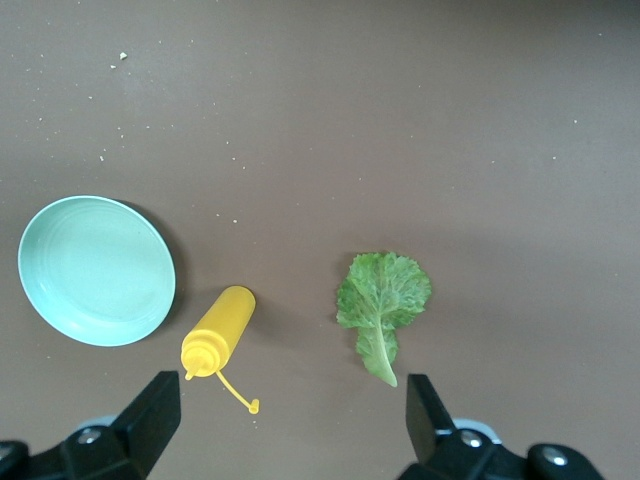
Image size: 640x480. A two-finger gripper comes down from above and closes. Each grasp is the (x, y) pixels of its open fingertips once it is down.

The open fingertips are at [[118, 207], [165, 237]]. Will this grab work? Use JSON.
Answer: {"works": false, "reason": "too_narrow"}

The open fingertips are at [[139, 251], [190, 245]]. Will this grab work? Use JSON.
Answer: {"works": true}

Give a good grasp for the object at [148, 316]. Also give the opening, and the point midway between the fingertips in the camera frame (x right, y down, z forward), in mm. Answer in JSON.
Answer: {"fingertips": [[122, 236], [162, 208]], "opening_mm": 67, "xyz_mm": [-224, -24, 479]}

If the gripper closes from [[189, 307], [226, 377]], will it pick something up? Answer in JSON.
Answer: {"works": true}

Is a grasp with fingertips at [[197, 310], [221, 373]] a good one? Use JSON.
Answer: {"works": true}

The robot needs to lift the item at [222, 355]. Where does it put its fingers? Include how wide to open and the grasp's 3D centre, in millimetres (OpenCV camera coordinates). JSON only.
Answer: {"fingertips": [[181, 324], [240, 359]], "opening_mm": 66, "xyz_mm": [-108, 97, 373]}

